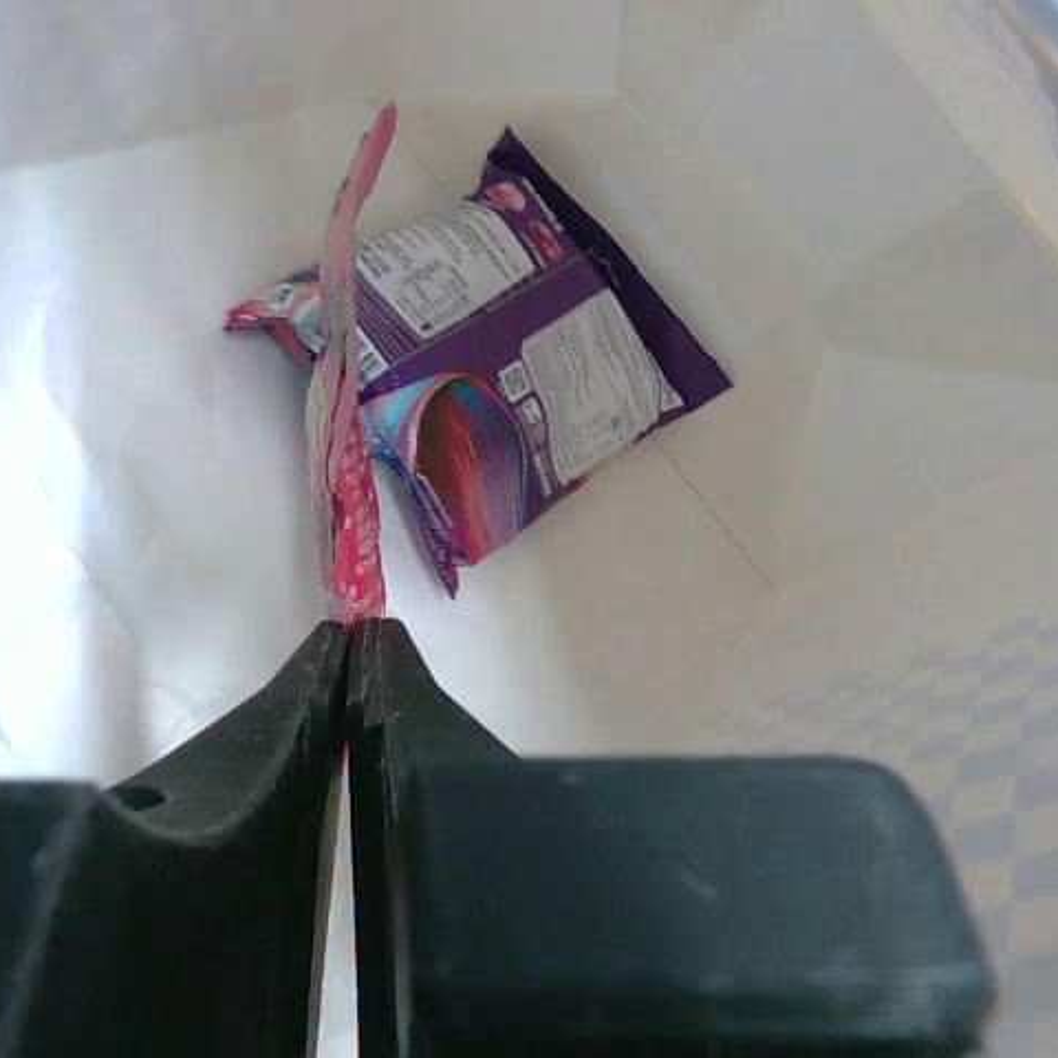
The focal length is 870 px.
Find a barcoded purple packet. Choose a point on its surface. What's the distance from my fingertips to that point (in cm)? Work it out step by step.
Where the fingertips would meet: pixel (353, 635), depth ≈ 14.9 cm
Barcoded purple packet: pixel (523, 353), depth ≈ 31.1 cm
Forward = object depth − fingertip depth = 31.1 − 14.9 = 16.2 cm
Right of the fingertips ≈ 5.2 cm
Down from the fingertips ≈ -8.3 cm
Straight-line distance = √(forward² + right² + down²) = √(16.2² + 5.2² + (-8.3)²) = 18.9 cm
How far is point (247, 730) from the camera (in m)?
0.09
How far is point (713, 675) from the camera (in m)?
0.35
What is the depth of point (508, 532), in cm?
30.9
